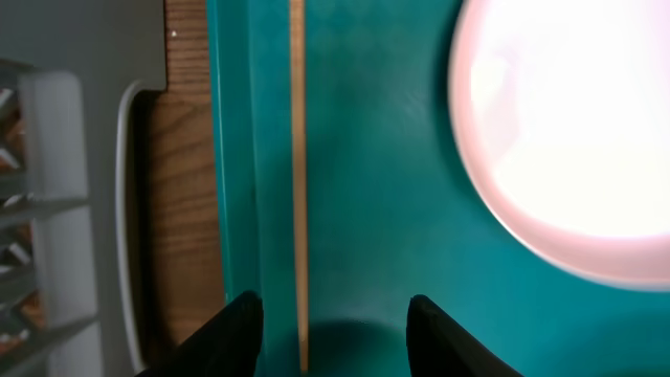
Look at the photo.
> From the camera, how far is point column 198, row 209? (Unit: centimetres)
19.5 centimetres
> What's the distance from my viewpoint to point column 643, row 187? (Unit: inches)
6.5 inches
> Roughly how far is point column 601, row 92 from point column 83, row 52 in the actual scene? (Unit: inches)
9.0 inches
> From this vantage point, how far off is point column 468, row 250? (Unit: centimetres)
18.4 centimetres
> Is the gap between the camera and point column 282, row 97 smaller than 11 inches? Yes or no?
yes
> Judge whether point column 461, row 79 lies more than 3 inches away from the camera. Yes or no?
yes
